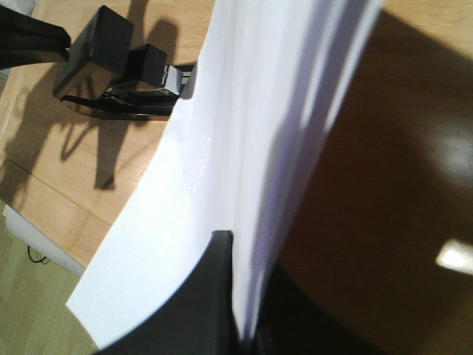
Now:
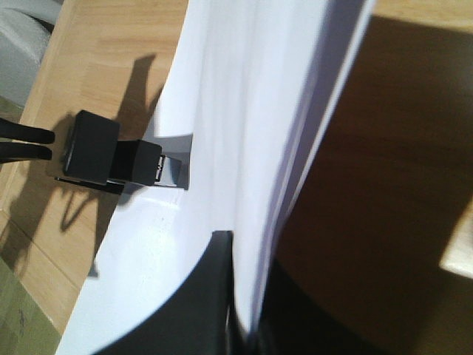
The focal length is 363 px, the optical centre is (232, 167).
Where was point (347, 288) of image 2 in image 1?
[331, 161]
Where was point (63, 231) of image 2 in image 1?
[63, 160]
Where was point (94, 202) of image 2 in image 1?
[95, 130]
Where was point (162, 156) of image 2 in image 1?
[167, 65]
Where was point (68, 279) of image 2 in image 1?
[71, 200]
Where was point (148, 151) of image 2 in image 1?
[156, 56]
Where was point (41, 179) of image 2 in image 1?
[38, 118]
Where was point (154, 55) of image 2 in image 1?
out of view
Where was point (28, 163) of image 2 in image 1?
[23, 105]
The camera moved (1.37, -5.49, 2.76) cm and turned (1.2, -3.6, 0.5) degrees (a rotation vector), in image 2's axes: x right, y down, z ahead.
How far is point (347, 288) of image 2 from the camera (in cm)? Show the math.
Same point in image 1: (331, 161)
Lens distortion: small
Corrected for the turn = (331, 161) rotated by (-1.2, 3.6, -0.5) degrees = (356, 168)
Disparity in y = 168 - 288 = -120 px
Pixels from centre = 168 - 167 = 1 px
Depth = (focal length · move down - pixels from centre · move ahead) / disparity = (363 · (-5.49) - 1 · 2.76) / (-120) = (-1992.87 - 2.76) / (-120) = -1995.63 / (-120) = 16.6 cm
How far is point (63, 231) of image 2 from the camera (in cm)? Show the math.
Same point in image 1: (63, 160)
Lens distortion: small
Corrected for the turn = (63, 160) rotated by (-1.2, 3.6, -0.5) degrees = (90, 169)
Disparity in y = 169 - 231 = -62 px
Pixels from centre = 169 - 167 = 2 px
Depth = (focal length · move down - pixels from centre · move ahead) / disparity = (363 · (-5.49) - 2 · 2.76) / (-62) = (-1992.87 - 5.52) / (-62) = -1998.39 / (-62) = 32.2 cm
